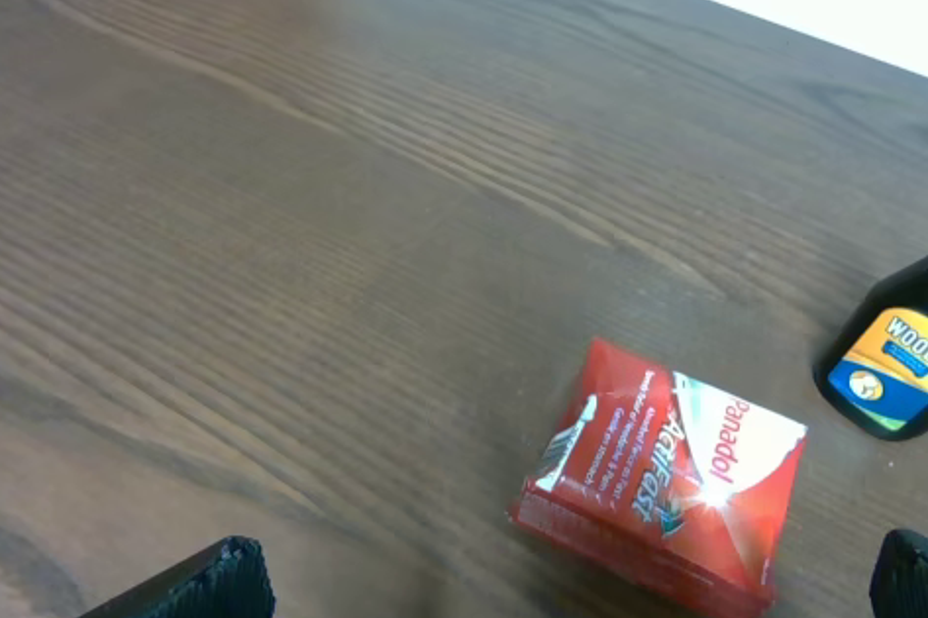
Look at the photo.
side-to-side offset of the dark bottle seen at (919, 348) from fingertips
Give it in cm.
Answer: right 13 cm
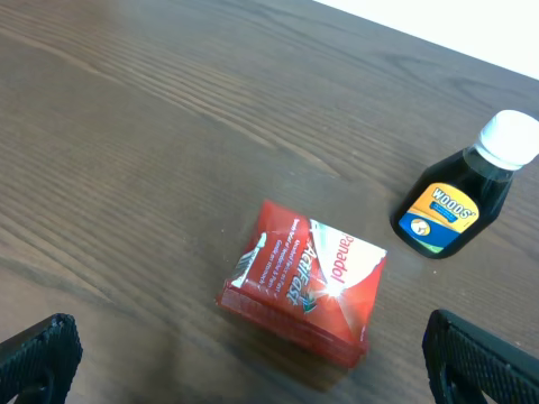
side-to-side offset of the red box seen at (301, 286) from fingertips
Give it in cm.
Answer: right 3 cm
